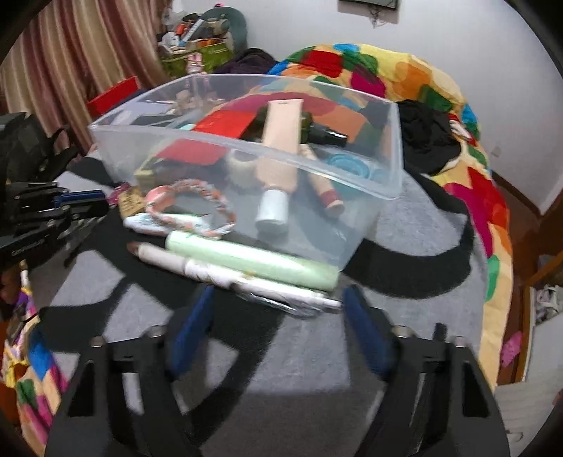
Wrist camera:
**Question:** If I drew a straight line from the surface at (449, 135) to the surface at (284, 199), how long would it be?
**Answer:** 63.8 cm

**Question:** Distance to the surface at (233, 215) exceeds distance to the surface at (361, 312) by how much?
**Answer:** 4.2 cm

**Question:** Say the depth of the surface at (320, 208).
**Answer:** 10.0 cm

**Question:** farther from camera: the surface at (413, 87) than the surface at (449, 135)? Return a boolean.
**Answer:** true

**Question:** Need to know how much deeper the surface at (418, 284) is than the surface at (284, 199).
**Answer:** 2.0 cm

**Question:** If you stretched a string from the surface at (233, 215) straight to the surface at (418, 284), how long would it be?
**Answer:** 13.4 cm

**Question:** Distance, the surface at (320, 208) to the surface at (413, 87)?
**Answer:** 78.7 cm

